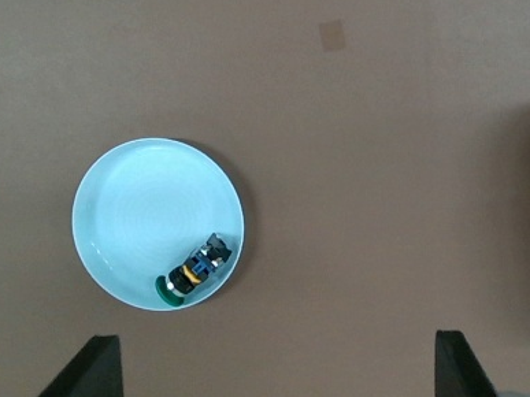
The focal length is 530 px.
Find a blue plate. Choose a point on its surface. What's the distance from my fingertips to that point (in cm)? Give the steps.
Where the fingertips would meet: at (281, 342), depth: about 16.4 cm
Blue plate: at (140, 218), depth: about 57.4 cm
Ahead = object depth - fingertip depth = 57.4 - 16.4 = 41.0 cm
Right of the fingertips: about -17.9 cm
Down from the fingertips: about 2.1 cm
Total distance = sqrt(ahead^2 + right^2 + down^2) = sqrt(41.0^2 + (-17.9)^2 + 2.1^2) = 44.8 cm
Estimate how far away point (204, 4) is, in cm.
55.0
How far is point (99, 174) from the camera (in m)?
0.57
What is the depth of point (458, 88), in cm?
53.8
